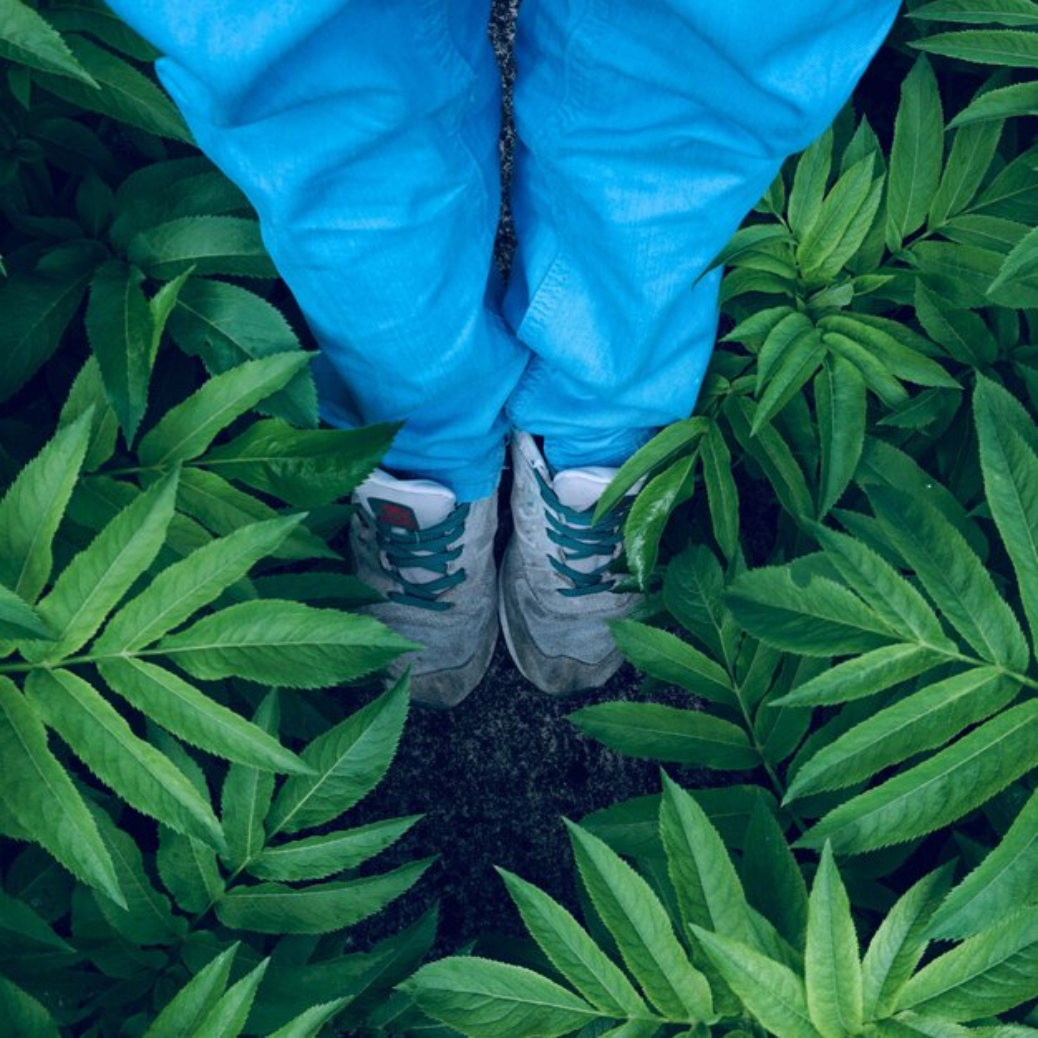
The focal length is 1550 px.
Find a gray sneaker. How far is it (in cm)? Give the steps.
Position in the image: (561, 576)
Opposite edges: (528, 433), (567, 692)
Apparent size = √((567 - 528)² + (692 - 433)²) = 262 px
Real size ≈ 20.2 cm
Depth = focal length · real size / apparent size = 1550 · 20.2 / 262 = 119.5 cm
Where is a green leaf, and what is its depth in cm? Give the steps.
Position in the image: (284, 645)
Opposite edges: (158, 645), (413, 645)
Apparent size = 413 - 158 = 255 px
Real size ≈ 14.1 cm
Depth = focal length · real size / apparent size = 1550 · 14.1 / 255 = 85.7 cm
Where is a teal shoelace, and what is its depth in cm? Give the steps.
Position in the image: (581, 543)
Opposite edges: (539, 473), (601, 592)
Apparent size = √((601 - 539)² + (592 - 473)²) = 134 px
Real size ≈ 10.0 cm
Depth = focal length · real size / apparent size = 1550 · 10.0 / 134 = 115.7 cm
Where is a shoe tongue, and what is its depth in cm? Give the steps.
Position in the image: (407, 501)
Opposite edges: (357, 493), (453, 509)
Apparent size = √((453 - 357)² + (509 - 493)²) = 97 px
Real size ≈ 7.0 cm
Depth = focal length · real size / apparent size = 1550 · 7.0 / 97 = 111.9 cm
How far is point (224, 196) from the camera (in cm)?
99.2
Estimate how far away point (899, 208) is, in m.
1.052
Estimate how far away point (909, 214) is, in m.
1.052
